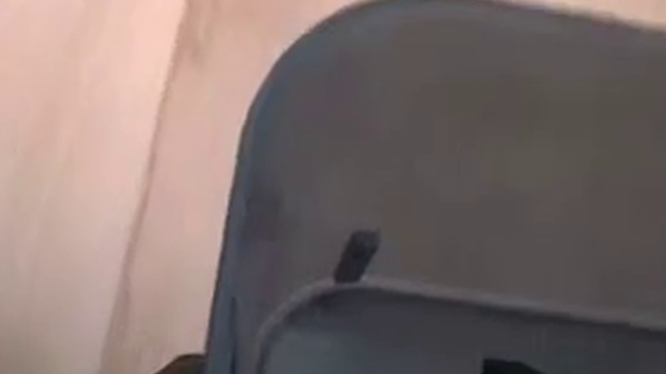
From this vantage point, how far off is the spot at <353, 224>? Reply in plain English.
From the lens, the spot at <353, 224> is about 16.8 cm away.
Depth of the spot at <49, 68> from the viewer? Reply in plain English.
Seen from the camera, the spot at <49, 68> lies at a depth of 17.0 cm.
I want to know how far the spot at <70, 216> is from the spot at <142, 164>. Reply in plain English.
The spot at <70, 216> and the spot at <142, 164> sit about 1.9 cm from each other.
